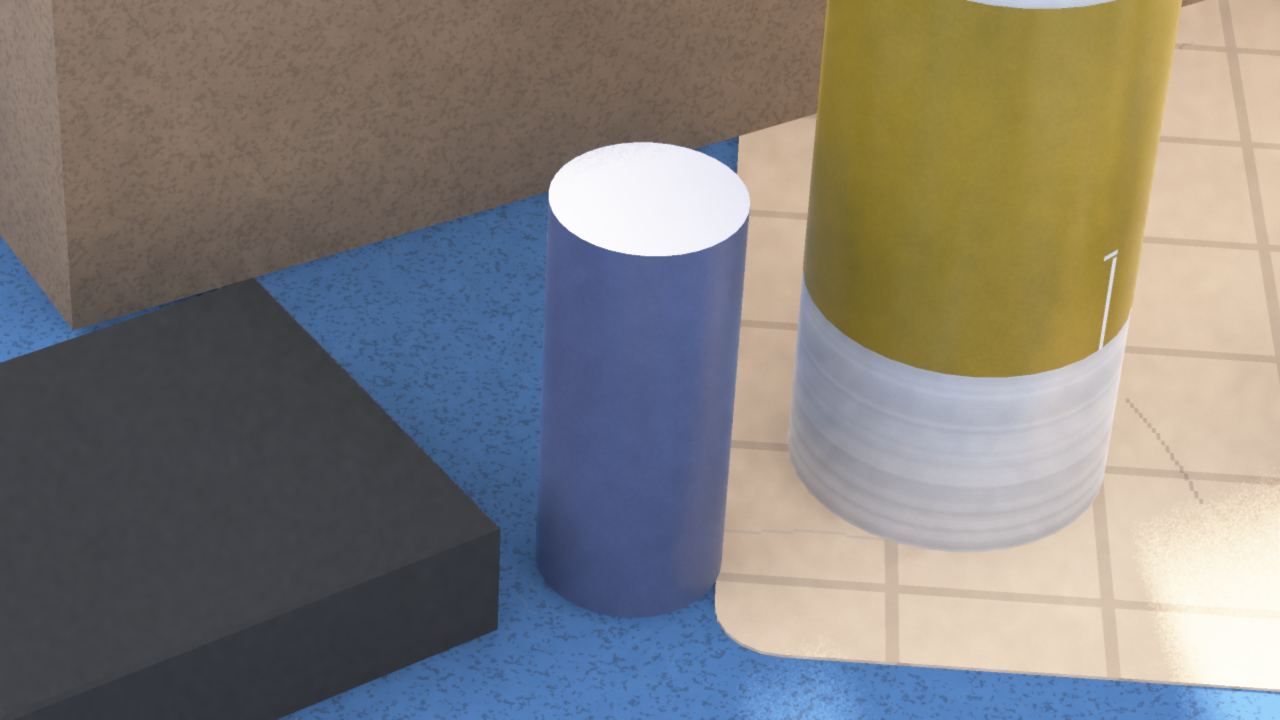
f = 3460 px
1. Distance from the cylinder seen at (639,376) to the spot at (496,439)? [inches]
~3.1 inches
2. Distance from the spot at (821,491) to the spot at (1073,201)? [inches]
~3.3 inches
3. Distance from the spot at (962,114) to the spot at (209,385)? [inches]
~5.7 inches
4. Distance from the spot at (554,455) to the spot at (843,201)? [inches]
~2.6 inches
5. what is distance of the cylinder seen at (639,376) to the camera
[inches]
~22.8 inches
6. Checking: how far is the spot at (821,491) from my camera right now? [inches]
~25.1 inches
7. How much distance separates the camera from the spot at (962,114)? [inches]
~22.6 inches
